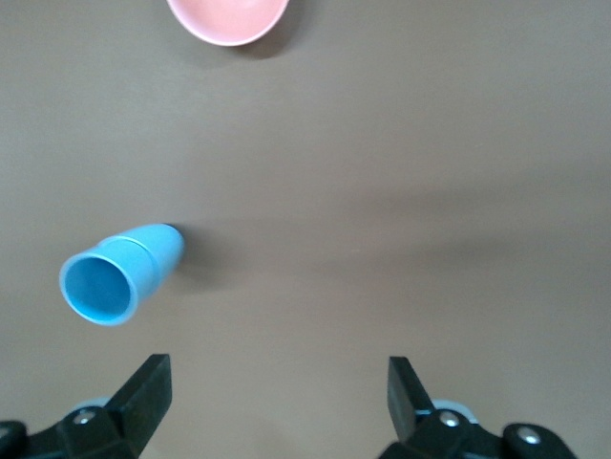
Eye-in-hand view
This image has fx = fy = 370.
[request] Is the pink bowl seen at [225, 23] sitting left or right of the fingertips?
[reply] left
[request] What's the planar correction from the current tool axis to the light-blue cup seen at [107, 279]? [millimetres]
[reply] 215 mm to the left, 25 mm down
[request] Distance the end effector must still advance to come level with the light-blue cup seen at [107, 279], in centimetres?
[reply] 26 cm
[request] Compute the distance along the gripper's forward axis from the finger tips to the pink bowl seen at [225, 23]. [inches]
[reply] 11 in
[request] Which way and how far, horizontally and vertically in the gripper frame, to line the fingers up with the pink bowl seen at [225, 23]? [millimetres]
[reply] 80 mm to the left, 264 mm up
